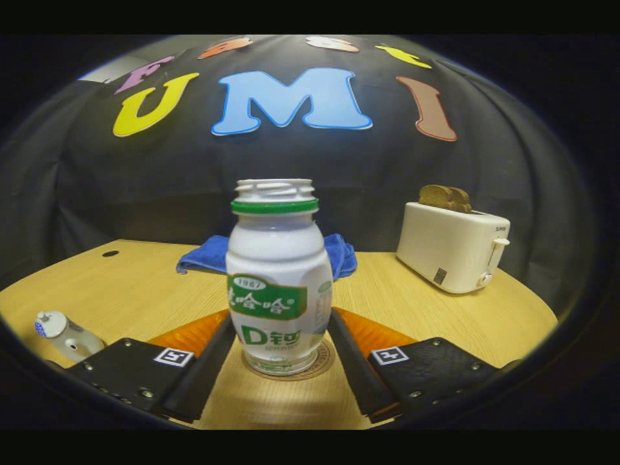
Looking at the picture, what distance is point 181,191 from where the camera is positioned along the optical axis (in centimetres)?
44.4

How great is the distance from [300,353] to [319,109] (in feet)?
1.545

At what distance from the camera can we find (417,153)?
415mm

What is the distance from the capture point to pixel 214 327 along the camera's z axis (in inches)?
4.08

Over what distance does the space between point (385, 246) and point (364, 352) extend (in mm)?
425

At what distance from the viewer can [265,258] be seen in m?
0.093

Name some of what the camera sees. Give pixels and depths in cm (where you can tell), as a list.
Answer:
- round brown coaster (320, 367): 14.5 cm
- small white-and-blue teapot (63, 334)
- wooden table (150, 290): 25.1 cm
- white toaster (451, 255): 26.8 cm
- white water bottle (278, 284)

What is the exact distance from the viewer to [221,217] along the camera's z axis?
1.549 feet

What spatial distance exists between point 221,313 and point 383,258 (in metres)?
0.385

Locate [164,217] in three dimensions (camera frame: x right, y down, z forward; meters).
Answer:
(-0.383, -0.057, 0.471)

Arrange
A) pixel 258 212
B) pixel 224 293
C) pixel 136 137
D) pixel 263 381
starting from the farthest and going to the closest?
pixel 136 137 > pixel 224 293 > pixel 263 381 > pixel 258 212

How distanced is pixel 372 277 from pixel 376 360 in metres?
0.288

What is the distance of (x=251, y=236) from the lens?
0.317ft

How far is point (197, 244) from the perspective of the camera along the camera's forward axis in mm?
495

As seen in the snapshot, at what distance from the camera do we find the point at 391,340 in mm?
94

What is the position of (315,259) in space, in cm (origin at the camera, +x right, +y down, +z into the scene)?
(0.3, 1.5, 10.2)

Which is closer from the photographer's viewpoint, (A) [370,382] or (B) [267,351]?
(A) [370,382]

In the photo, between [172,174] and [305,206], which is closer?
[305,206]
